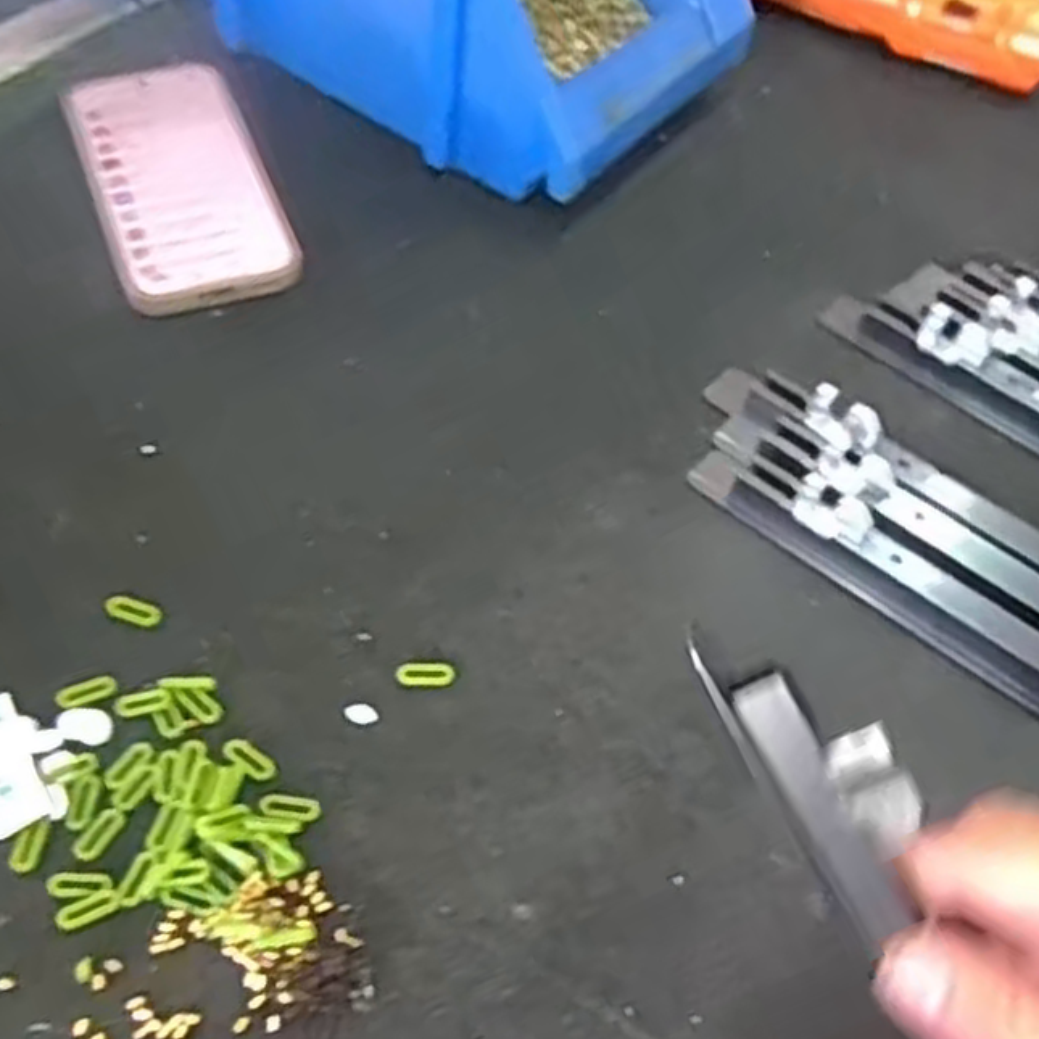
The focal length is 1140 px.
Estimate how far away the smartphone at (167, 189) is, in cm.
54.1
